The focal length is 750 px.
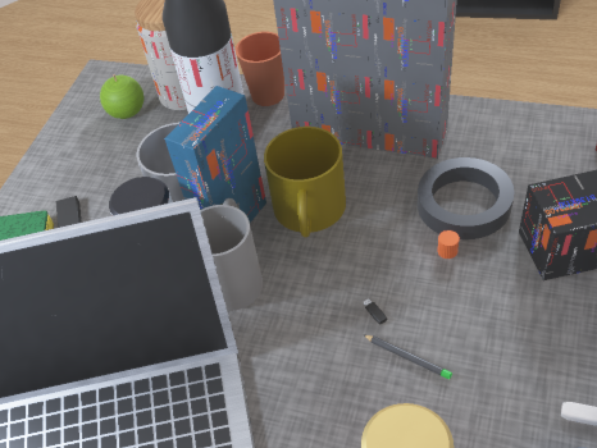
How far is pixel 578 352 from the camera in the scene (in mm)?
761

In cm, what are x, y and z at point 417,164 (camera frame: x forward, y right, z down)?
(95.7, 14.7, -7.3)

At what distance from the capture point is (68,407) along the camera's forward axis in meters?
0.76

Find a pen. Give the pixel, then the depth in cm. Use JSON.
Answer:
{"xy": [410, 356], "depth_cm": 76.9}

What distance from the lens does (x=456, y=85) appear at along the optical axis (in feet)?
7.80

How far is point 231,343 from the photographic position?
30.70 inches

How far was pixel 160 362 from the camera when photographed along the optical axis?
77.8cm

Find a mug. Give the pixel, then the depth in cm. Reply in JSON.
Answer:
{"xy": [236, 261], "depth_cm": 78.1}

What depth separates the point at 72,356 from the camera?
75.6 centimetres

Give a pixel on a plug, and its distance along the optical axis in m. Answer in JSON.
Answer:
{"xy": [586, 414], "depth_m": 0.707}

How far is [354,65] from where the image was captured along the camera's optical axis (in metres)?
0.89

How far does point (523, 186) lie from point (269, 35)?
38.9cm

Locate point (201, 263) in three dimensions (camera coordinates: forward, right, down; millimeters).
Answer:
(723, -93, 38)

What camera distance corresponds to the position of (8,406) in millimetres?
771
